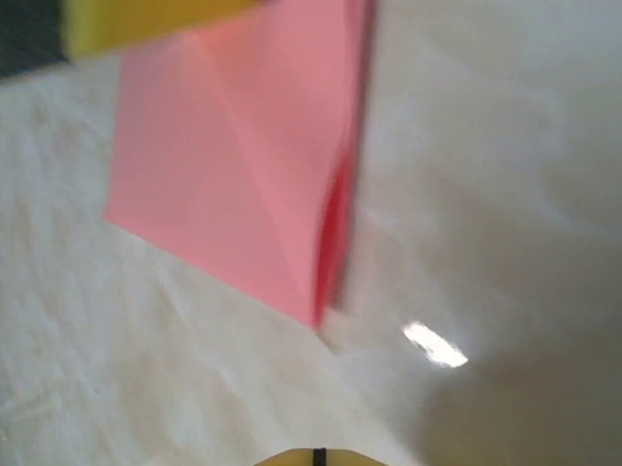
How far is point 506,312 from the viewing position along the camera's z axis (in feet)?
0.270

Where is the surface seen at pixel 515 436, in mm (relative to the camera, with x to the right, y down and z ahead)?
(32, 32, 83)

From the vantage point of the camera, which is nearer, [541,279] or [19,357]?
[541,279]

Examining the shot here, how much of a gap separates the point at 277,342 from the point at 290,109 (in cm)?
5.1

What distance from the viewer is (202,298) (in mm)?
145

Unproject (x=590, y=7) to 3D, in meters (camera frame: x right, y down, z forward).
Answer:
(0.036, -0.029, 0.071)

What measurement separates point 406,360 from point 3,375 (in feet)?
0.949

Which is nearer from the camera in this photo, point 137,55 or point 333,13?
point 333,13

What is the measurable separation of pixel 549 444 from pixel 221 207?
0.089 m

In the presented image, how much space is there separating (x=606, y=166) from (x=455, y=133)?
0.91 inches

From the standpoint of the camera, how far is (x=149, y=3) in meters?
0.093

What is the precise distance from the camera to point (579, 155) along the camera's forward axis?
0.073 metres

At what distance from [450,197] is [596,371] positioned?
0.034 m

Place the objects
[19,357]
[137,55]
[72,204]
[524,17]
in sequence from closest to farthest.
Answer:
[524,17] → [137,55] → [72,204] → [19,357]

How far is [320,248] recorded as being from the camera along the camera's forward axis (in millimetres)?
110

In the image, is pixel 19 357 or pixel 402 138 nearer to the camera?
pixel 402 138

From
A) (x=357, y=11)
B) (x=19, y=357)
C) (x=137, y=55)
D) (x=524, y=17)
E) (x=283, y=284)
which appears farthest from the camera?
(x=19, y=357)

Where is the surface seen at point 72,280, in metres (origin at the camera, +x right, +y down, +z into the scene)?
(-0.093, 0.019, 0.211)

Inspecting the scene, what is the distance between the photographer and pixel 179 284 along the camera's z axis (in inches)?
6.00

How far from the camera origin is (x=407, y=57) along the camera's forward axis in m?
0.092

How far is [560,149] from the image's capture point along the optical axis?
0.075 metres

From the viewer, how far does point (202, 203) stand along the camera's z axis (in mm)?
140

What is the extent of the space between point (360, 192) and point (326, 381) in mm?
41
